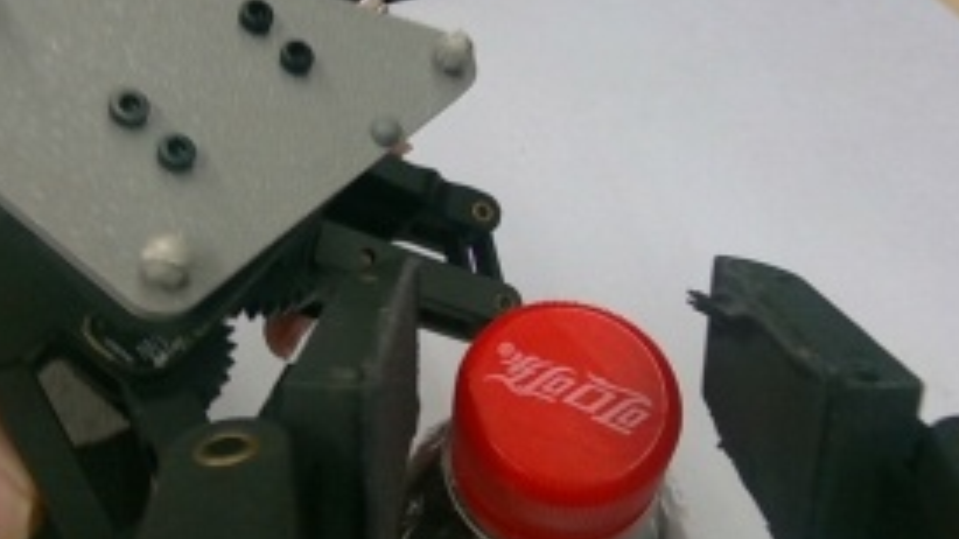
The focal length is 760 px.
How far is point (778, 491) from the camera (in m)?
0.083
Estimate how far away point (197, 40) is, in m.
0.096
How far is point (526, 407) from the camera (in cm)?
10.4
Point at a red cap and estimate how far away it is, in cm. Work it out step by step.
Location: (565, 414)
Endpoints: (453, 430), (680, 430)
Span in pixels = 680 - 453 = 227 px
Actual span ≈ 3.1 cm
Distance from the camera = focal length * actual span / span in pixels = 760 * 3.1 / 227 = 10.4 cm
